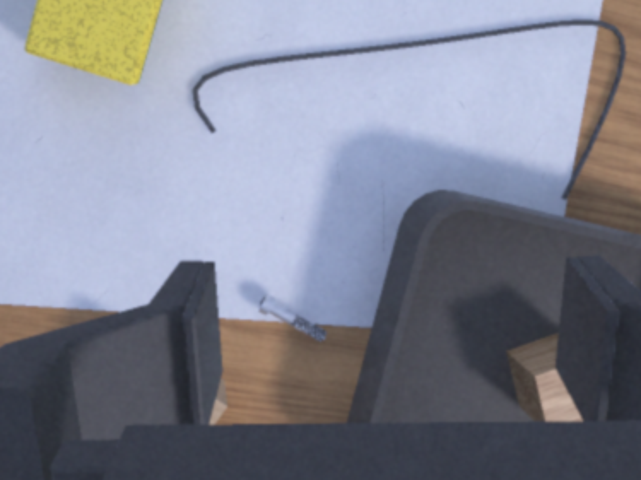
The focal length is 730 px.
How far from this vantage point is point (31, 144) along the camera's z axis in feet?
1.334

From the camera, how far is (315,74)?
0.425 metres

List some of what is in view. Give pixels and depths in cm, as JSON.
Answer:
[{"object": "cube", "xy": [541, 383], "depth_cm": 44.5}, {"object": "bolt", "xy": [289, 318], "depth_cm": 44.5}]

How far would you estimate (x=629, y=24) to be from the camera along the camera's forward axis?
1.486 feet

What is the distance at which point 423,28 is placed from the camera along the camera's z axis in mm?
430

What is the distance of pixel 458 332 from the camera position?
474 millimetres

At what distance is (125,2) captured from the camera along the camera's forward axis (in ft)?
1.192
